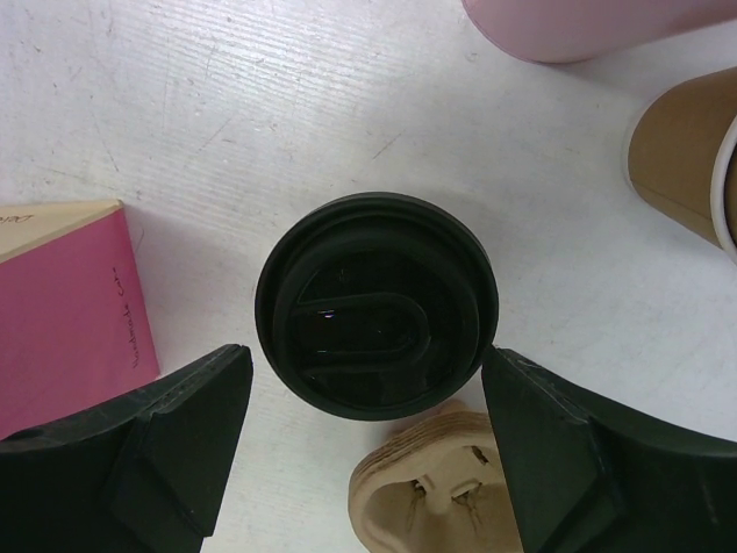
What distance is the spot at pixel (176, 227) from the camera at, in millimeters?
251 millimeters
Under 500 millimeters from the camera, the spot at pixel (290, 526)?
yes
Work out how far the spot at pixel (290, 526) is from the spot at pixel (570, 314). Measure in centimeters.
24.3 centimeters
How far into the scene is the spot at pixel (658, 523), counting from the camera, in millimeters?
60 millimeters
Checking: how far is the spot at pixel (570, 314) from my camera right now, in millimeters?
266 millimeters
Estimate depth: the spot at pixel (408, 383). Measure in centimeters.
16.6 centimeters
